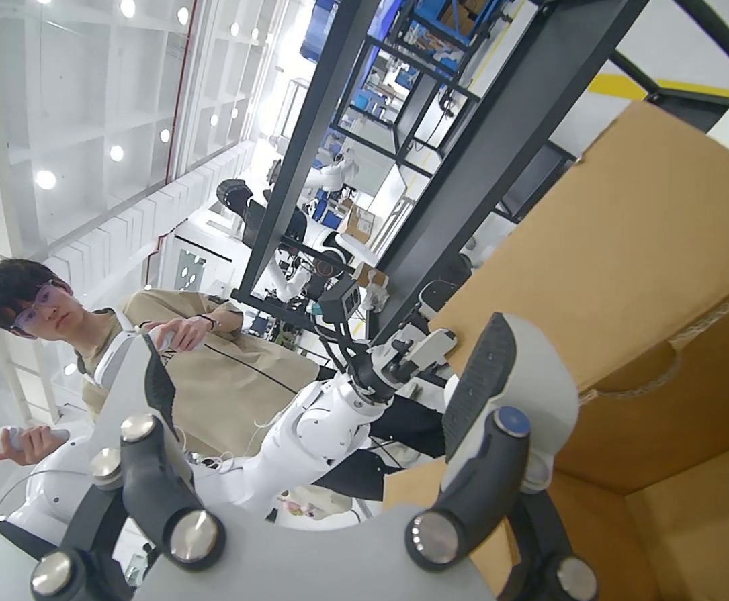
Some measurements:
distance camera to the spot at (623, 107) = 138.3 cm
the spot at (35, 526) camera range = 31.2 cm
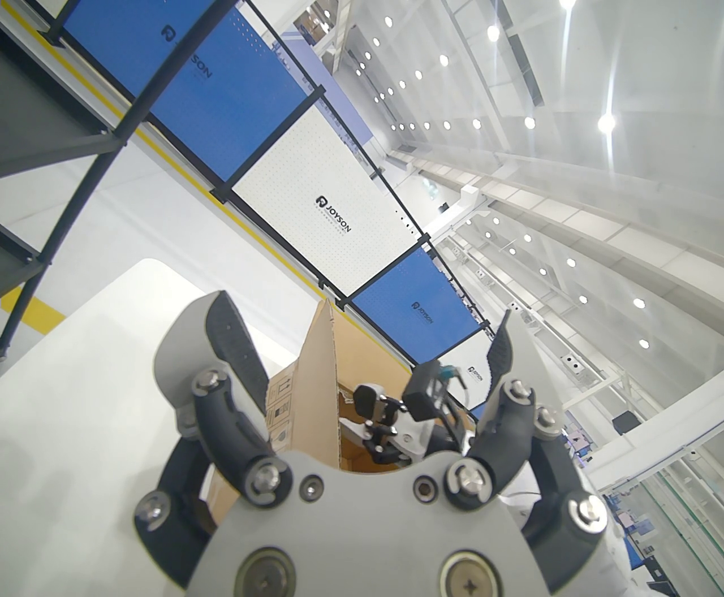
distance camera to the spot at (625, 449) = 437.6 cm
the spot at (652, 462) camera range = 398.1 cm
